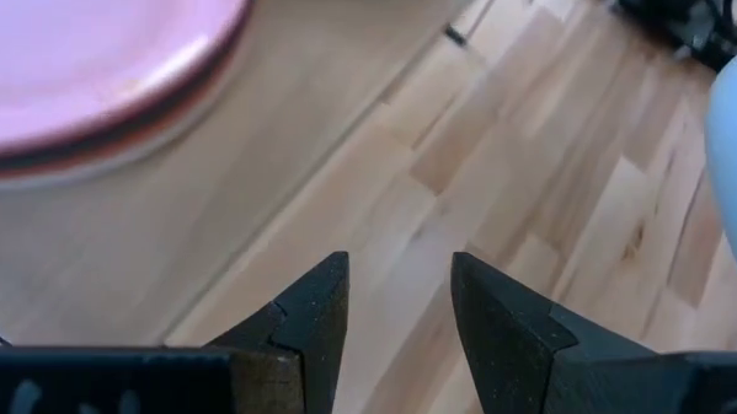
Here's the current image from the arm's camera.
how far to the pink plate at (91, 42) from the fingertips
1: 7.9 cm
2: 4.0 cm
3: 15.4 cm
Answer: 3
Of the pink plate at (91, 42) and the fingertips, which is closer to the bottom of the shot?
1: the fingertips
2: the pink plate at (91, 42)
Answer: 1
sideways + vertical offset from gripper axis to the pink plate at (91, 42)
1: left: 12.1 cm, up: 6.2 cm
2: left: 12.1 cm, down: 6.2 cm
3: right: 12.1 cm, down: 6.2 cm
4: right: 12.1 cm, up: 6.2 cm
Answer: 1
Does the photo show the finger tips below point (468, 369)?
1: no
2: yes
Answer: 1
